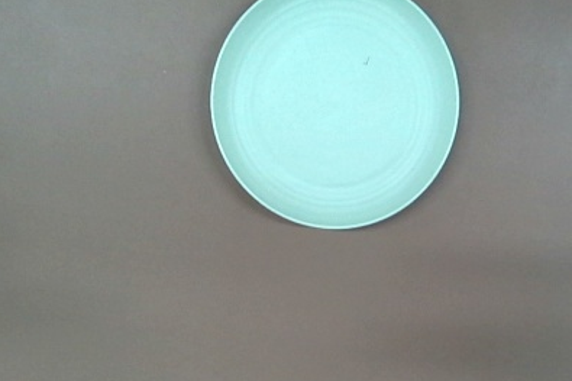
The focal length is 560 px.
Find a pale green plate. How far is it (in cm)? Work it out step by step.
Pixel: (335, 87)
Edge pixels: (212, 101), (458, 101)
Size in the image = 458 − 212 = 246 px
Real size ≈ 22.4 cm
Distance from the camera = focal length × real size ÷ size in the image = 560 × 22.4 ÷ 246 = 51.0 cm
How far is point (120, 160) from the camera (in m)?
0.53
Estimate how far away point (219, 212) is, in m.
0.55
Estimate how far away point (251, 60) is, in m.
0.51
